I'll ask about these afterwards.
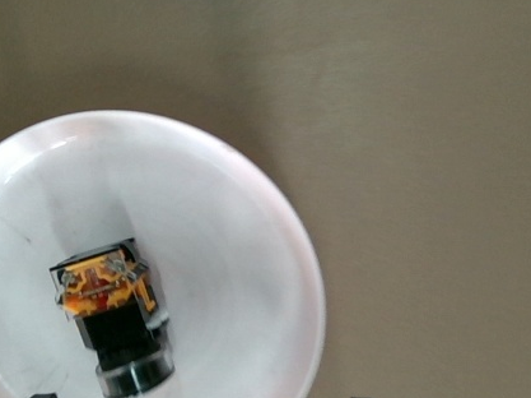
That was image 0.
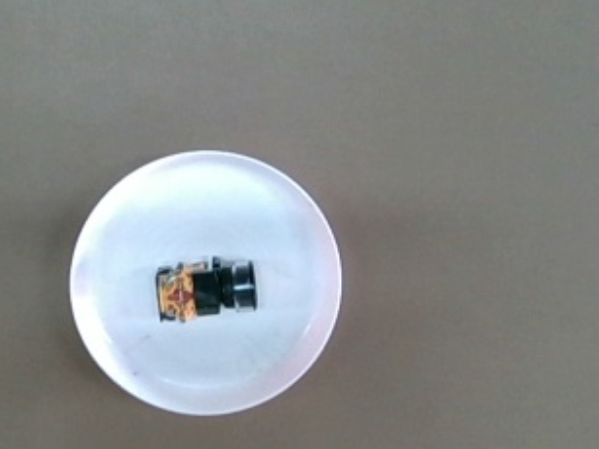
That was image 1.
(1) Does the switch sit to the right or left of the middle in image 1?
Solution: Left
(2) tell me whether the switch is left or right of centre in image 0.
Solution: Left
